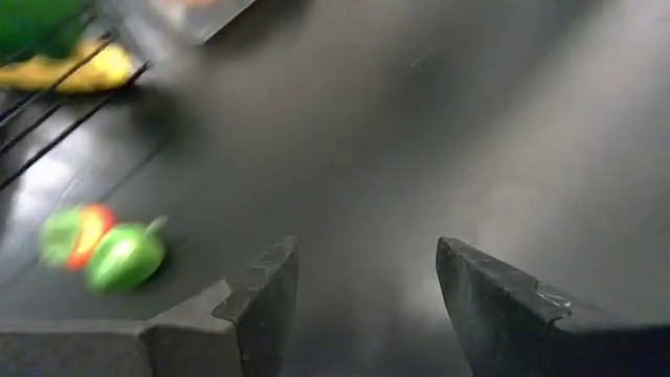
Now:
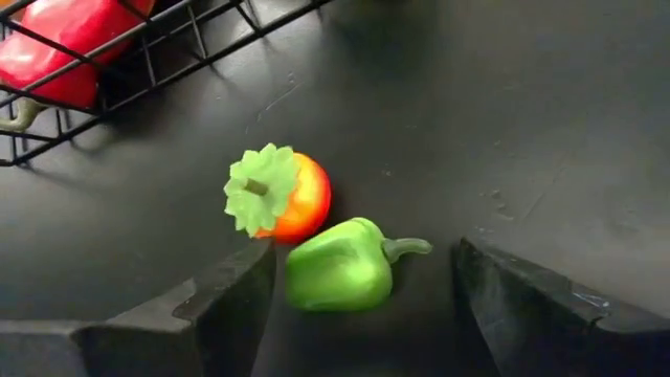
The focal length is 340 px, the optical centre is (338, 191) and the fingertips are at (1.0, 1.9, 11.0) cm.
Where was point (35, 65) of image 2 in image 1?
out of view
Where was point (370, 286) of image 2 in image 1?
[128, 254]
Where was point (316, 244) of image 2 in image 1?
[97, 253]
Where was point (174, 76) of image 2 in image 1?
out of view
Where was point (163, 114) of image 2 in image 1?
out of view
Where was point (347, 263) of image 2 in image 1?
[112, 248]
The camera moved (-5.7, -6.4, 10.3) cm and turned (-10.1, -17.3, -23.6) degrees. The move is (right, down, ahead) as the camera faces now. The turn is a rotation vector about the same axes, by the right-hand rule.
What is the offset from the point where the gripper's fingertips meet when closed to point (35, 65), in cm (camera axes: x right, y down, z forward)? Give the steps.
Same point in image 1: out of view, so can't triangulate
Depth: about 13.3 cm
Right of the camera: about -12.0 cm
Down from the camera: about -5.0 cm
From the fingertips = (right, down, depth) - fingertips = (-12.0, -5.0, 13.3) - (1.0, 1.9, 11.0) = (-13.0, -6.9, 2.3) cm
Between the fingers? no
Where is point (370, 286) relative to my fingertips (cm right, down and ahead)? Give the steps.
Same point in image 1: (128, 254)
Lens distortion: small
Without the rotation = (128, 254) rotated by (10.1, 17.3, 23.6) degrees = (253, 132)
Parallax in y = 132 - 286 = -154 px
Pixels from centre = 132 - 191 = -59 px
Depth = (focal length * move down - pixels from centre * move ahead) / parallax = (340 * (-6.4) - (-59) * 10.3) / (-154) = (-2176 - (-607.7)) / (-154) = -1568.3 / (-154) = 10.2 cm
Right of the camera = (x - centre x) * depth / focal length = (370 - 338) * 10.2 / 340 = 1.0 cm
Down from the camera = (y - centre y) * depth / focal length = (286 - 191) * 10.2 / 340 = 2.8 cm
From the fingertips = (right, down, depth) - fingertips = (1.0, 2.8, 10.2) - (1.0, 1.9, 11.0) = (0.0, 0.9, -0.8) cm
Between the fingers? yes
